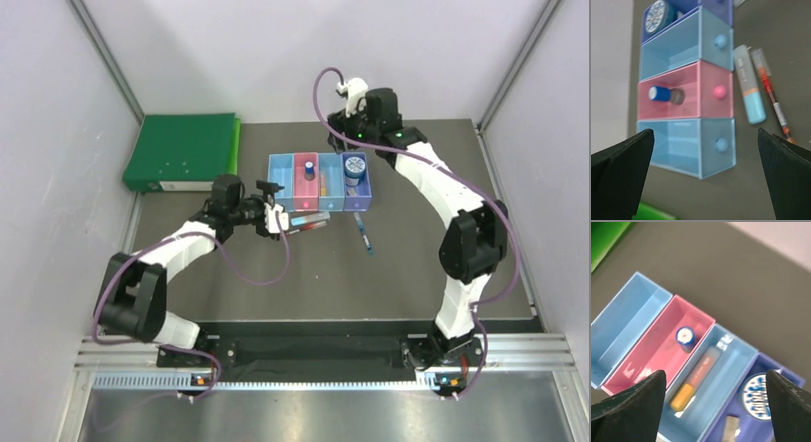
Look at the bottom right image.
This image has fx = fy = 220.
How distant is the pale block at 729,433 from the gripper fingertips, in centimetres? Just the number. 23.0
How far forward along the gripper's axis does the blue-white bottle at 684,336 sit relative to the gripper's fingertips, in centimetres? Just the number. 13.6
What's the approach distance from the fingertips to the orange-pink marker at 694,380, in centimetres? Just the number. 10.9
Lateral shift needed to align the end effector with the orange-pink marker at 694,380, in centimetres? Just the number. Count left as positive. +4.0
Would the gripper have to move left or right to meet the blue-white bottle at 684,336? left
